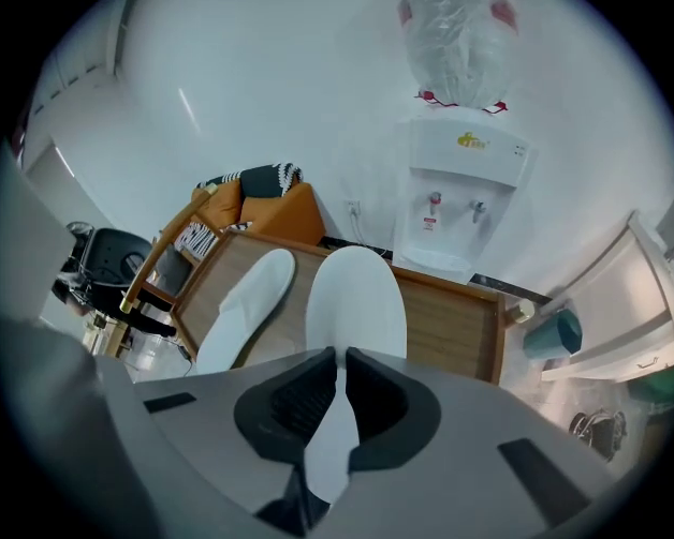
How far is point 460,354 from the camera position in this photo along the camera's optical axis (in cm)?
15.7

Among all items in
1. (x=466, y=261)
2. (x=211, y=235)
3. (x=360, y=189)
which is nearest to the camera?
(x=466, y=261)

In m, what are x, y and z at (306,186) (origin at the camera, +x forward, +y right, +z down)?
(0.824, -0.169, -0.453)

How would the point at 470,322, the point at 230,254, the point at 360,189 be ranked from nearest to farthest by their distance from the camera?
the point at 470,322, the point at 230,254, the point at 360,189

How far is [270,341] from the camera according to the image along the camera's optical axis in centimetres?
23.1

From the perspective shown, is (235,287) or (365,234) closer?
(235,287)

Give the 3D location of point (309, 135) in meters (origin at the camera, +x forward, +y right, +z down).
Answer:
(0.598, -0.126, -0.601)

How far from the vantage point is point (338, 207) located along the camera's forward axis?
35.06 inches

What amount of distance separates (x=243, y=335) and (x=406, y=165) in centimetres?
45.2

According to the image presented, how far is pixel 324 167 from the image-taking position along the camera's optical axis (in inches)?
28.13

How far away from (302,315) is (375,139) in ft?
2.16

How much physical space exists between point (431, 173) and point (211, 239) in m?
1.36

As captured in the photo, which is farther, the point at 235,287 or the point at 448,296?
the point at 235,287

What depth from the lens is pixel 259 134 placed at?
675 millimetres

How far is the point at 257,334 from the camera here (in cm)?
24.2

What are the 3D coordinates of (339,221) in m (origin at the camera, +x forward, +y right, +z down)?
(0.979, 0.016, -0.300)

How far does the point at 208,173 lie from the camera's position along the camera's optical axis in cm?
112.2

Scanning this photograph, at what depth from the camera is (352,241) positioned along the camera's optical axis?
107.8cm

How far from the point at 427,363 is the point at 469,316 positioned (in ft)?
0.28

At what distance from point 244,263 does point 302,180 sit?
69.7 centimetres

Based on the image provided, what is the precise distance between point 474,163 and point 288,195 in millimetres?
776

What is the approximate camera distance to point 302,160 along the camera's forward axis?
728mm

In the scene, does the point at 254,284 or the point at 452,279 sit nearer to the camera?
the point at 254,284
